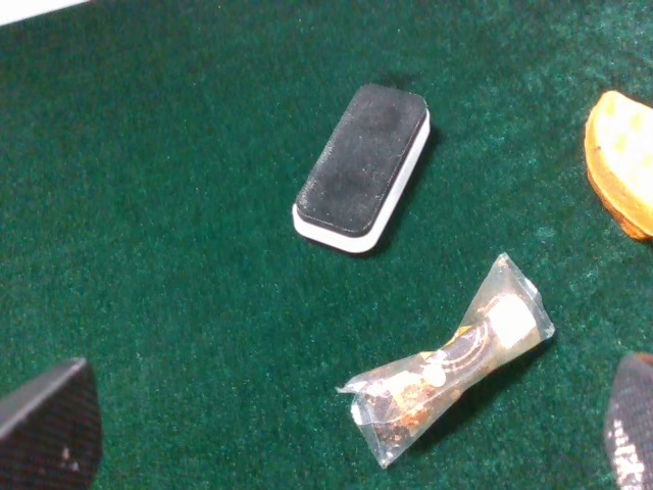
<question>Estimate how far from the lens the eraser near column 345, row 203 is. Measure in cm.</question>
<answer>40.4 cm</answer>
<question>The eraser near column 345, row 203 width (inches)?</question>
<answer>2.4 in</answer>
